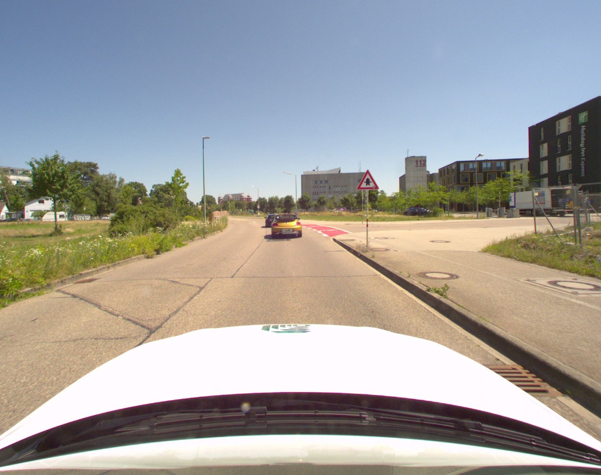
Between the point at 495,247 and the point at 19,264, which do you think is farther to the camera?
the point at 495,247

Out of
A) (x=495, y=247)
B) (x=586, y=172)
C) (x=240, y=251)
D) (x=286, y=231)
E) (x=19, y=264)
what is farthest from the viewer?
(x=586, y=172)

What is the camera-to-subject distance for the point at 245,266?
8127 millimetres

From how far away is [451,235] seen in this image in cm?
1534

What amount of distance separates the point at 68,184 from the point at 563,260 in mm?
24285

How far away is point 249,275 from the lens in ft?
23.4

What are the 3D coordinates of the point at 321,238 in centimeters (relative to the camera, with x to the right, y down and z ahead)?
(106, 0, 1636)

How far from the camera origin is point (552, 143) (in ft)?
172

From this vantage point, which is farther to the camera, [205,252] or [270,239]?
[270,239]

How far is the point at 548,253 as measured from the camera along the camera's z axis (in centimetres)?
765

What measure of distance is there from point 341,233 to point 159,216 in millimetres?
12543

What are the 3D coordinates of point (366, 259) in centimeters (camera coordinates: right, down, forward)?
(192, 61, 905)

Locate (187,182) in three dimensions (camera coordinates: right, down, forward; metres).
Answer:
(-10.55, -5.03, 26.69)

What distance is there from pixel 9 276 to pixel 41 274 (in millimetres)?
1063

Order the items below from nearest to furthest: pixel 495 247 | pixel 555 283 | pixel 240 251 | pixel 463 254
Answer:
pixel 555 283 → pixel 463 254 → pixel 495 247 → pixel 240 251

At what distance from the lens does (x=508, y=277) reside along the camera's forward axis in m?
6.03

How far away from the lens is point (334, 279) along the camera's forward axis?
677 cm

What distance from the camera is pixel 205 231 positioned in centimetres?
1968

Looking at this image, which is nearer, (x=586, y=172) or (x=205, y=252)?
(x=205, y=252)

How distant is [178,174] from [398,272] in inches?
947

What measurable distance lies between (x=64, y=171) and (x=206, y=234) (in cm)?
965

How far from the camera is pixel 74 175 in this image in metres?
18.2

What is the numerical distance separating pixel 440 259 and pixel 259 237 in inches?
453
